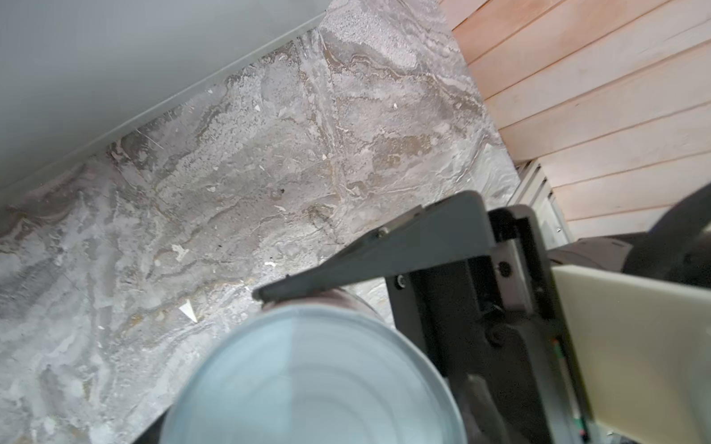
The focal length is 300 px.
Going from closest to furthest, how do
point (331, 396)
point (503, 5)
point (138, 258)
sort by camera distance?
1. point (331, 396)
2. point (138, 258)
3. point (503, 5)

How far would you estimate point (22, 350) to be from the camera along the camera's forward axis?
18.1 centimetres

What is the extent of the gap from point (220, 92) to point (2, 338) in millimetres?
245

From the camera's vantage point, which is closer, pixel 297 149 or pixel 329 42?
pixel 297 149

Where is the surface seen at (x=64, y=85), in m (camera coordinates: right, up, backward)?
(-0.149, 0.065, -0.143)

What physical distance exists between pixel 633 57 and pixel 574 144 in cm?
13.8

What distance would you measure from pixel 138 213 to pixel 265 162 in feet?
0.400

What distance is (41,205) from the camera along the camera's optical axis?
0.649 ft

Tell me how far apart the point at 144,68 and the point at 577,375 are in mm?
266

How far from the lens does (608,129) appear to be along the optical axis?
553mm

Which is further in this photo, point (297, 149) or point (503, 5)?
point (503, 5)

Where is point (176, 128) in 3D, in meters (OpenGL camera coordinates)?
(-0.161, 0.078, -0.258)

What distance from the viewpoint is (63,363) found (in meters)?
0.192

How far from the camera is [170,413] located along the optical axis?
0.066m

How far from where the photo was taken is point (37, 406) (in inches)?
7.14

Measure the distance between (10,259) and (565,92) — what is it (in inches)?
28.88

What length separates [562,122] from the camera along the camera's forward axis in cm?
58.3

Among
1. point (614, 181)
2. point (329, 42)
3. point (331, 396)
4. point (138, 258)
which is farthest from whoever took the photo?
point (614, 181)

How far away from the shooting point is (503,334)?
0.363 ft

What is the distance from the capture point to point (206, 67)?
0.798 feet

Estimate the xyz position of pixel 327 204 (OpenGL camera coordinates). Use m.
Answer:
(-0.034, 0.018, -0.340)

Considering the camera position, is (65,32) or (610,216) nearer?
(65,32)

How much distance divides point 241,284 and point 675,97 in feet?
2.108
